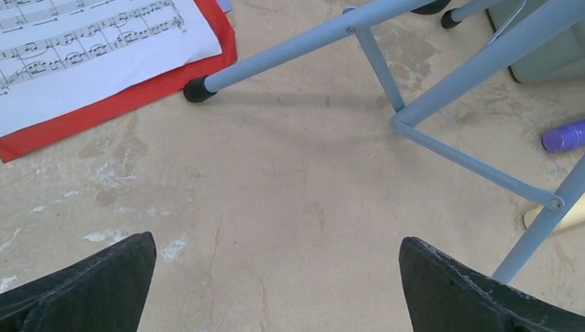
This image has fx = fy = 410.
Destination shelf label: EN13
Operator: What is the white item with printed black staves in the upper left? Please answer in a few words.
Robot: A sheet of music
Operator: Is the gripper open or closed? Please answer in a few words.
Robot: The gripper is open.
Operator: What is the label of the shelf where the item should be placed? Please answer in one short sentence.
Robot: The destination shelf label is EN13.
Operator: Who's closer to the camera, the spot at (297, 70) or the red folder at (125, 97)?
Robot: the red folder at (125, 97)
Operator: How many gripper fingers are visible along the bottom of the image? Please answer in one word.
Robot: Two
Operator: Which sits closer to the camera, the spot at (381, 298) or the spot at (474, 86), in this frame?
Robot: the spot at (474, 86)
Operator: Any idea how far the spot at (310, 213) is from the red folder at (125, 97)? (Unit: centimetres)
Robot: 17.7 cm
